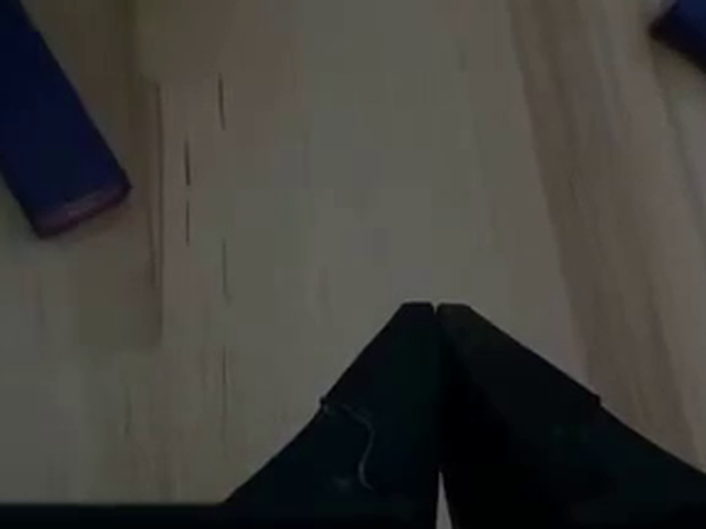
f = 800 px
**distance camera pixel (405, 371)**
About 8.3 cm from the camera.

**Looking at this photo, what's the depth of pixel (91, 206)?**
The camera is 19.0 cm from pixel (91, 206).

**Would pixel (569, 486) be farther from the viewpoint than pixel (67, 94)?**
no

